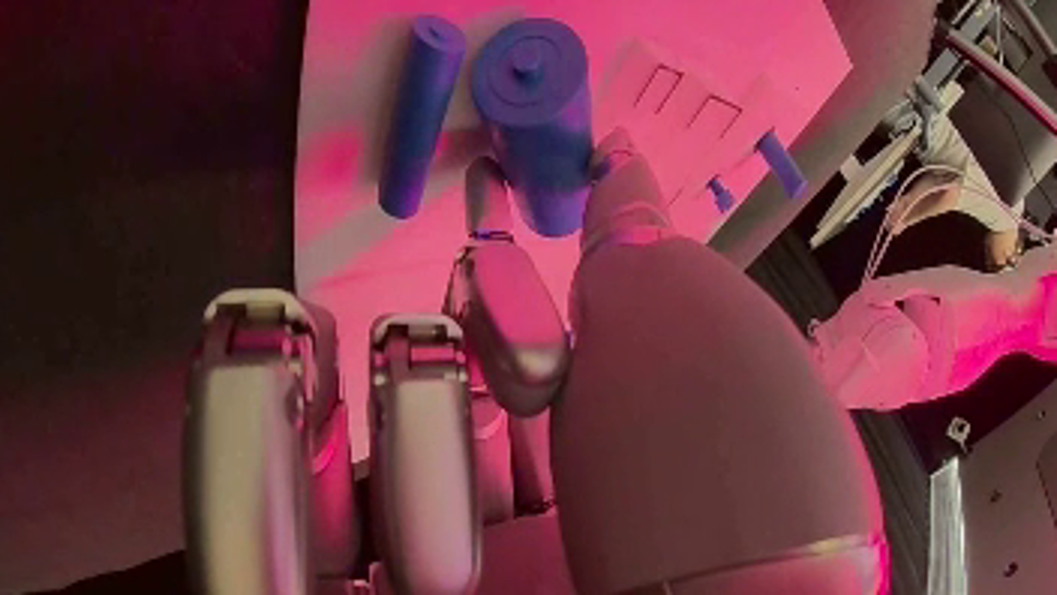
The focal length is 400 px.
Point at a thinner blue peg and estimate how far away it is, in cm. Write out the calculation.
Location: (415, 115)
Edge pixels: (396, 218), (442, 19)
Span in pixels = √((442 − 396)² + (218 − 19)²) = 204 px
True span ≈ 4.9 cm
Depth = focal length × true span ÷ span in pixels = 400 × 4.9 ÷ 204 = 9.6 cm
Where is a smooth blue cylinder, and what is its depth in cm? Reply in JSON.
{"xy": [539, 109], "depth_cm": 10.3}
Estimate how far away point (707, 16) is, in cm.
15.3
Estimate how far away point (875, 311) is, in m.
0.343
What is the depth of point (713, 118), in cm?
17.5
